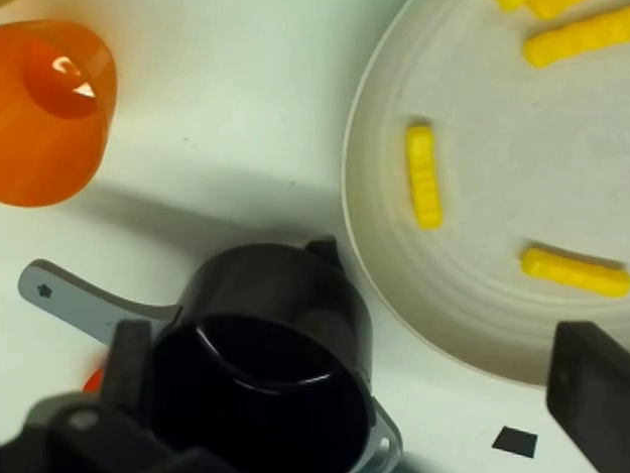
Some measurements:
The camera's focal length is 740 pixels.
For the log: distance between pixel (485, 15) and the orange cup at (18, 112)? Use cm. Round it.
21cm
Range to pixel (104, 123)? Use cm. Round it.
32cm
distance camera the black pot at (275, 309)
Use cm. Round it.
33cm
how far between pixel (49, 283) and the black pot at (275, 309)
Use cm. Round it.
14cm
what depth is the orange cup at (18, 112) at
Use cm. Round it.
33cm
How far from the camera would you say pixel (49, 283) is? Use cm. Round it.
39cm
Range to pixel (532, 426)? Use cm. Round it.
46cm
